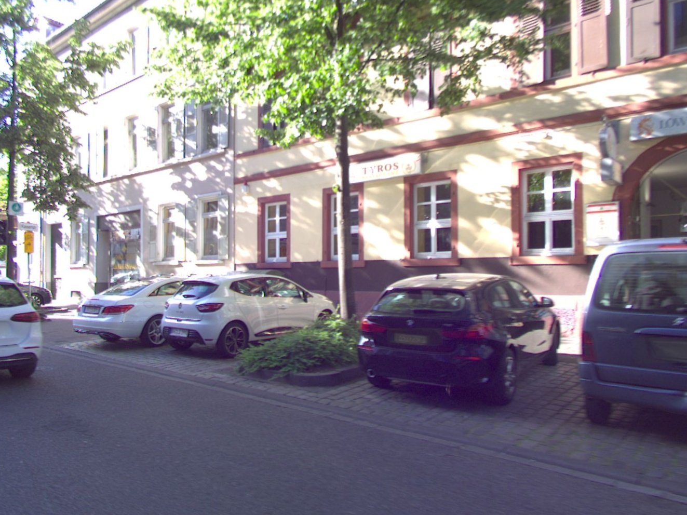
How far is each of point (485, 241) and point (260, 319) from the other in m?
5.78

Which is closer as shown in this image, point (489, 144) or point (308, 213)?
point (489, 144)

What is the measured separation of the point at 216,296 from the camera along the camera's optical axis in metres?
8.97

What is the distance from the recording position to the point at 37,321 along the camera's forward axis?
6028mm

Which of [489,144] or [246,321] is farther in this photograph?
[489,144]

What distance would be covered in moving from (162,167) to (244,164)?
15.6 feet

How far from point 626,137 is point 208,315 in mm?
8760

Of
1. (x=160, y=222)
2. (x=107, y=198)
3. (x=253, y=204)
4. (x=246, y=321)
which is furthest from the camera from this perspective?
(x=107, y=198)

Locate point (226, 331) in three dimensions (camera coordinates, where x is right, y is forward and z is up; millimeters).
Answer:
(-2035, 8837, -1261)

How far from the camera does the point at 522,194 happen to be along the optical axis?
39.3 feet

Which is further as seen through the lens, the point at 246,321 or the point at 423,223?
the point at 423,223

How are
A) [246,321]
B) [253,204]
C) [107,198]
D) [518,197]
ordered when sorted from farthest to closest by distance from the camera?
[107,198]
[253,204]
[518,197]
[246,321]

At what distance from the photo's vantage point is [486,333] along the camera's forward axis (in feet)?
19.1

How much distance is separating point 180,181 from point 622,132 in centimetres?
1460

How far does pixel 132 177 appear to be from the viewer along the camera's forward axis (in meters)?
21.5

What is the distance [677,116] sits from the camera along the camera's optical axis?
10.2m

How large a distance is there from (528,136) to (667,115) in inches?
99.0

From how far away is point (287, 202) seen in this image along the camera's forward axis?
16099 mm

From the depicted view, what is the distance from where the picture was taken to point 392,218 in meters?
13.9

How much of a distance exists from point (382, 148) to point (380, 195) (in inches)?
48.5

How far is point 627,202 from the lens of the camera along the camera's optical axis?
10.7 meters

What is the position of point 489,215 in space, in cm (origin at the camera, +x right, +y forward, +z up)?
(334, 1234, 94)

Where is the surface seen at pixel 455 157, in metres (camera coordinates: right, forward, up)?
(2.68, 12.87, 2.35)
